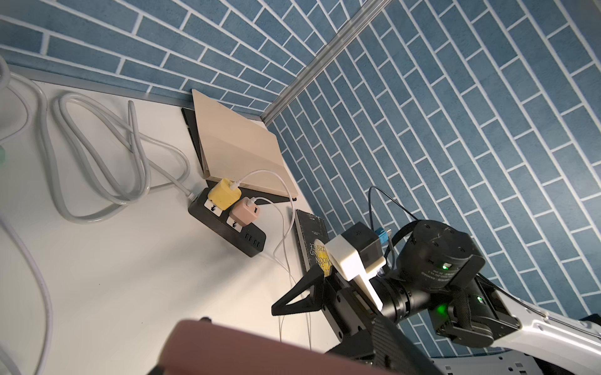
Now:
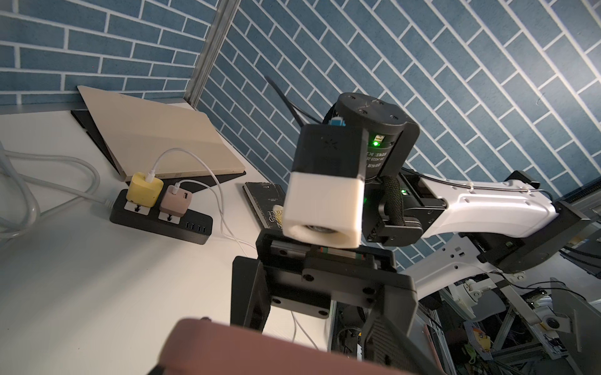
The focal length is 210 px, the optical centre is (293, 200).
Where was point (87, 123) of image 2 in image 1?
[191, 122]
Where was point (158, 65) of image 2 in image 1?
[254, 87]
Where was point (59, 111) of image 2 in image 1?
[172, 106]
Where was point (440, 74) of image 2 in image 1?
[516, 170]
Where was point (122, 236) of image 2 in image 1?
[193, 228]
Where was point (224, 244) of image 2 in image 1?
[269, 264]
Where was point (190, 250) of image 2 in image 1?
[241, 259]
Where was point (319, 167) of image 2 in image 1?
moved
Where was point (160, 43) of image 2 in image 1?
[263, 71]
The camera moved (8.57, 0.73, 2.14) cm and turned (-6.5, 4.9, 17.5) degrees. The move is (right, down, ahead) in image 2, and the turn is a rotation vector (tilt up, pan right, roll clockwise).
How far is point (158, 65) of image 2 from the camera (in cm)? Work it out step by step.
In image 1: (254, 87)
Lens distortion: small, but non-square pixels can throw off triangulation
Depth by eye ≈ 55.9 cm
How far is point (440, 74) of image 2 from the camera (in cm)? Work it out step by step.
In image 1: (516, 170)
Lens distortion: small, but non-square pixels can throw off triangulation
Depth by eye ≈ 52.9 cm
